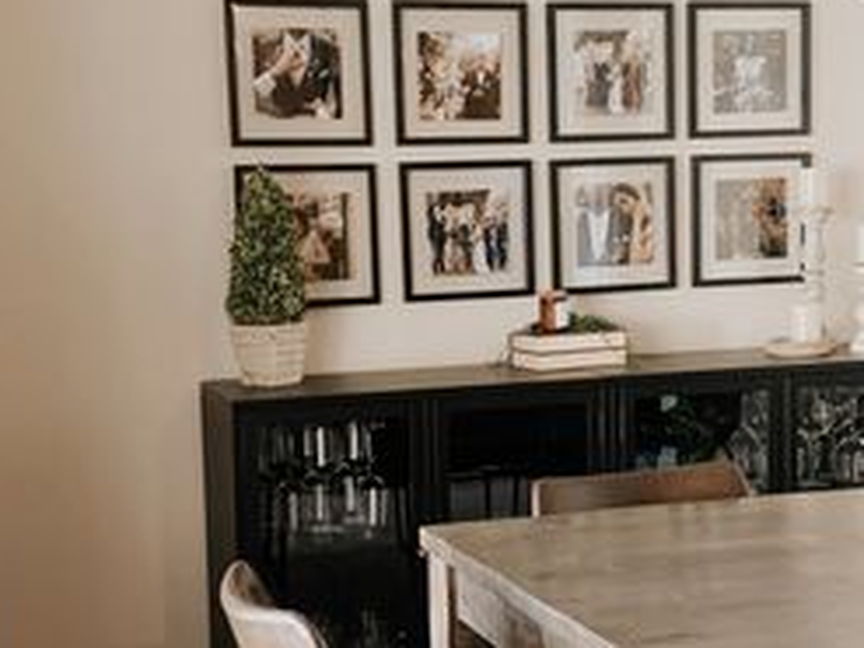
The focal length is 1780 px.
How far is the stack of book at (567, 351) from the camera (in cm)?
439.6
